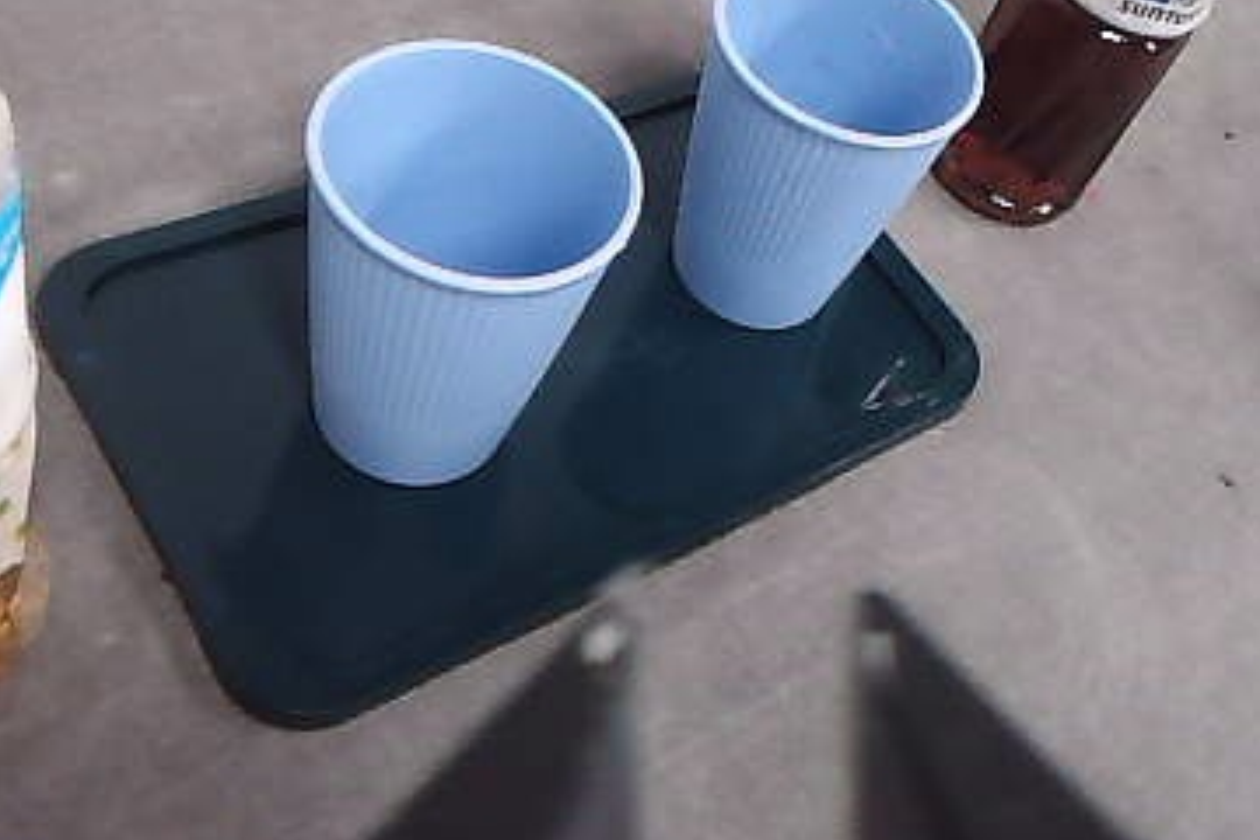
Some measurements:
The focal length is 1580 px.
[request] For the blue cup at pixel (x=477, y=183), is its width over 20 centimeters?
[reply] No.
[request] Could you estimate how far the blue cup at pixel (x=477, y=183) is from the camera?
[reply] The camera is separated from the blue cup at pixel (x=477, y=183) by 44.5 centimeters.
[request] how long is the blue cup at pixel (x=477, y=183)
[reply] At its longest, the blue cup at pixel (x=477, y=183) measures roughly 11.8 centimeters.
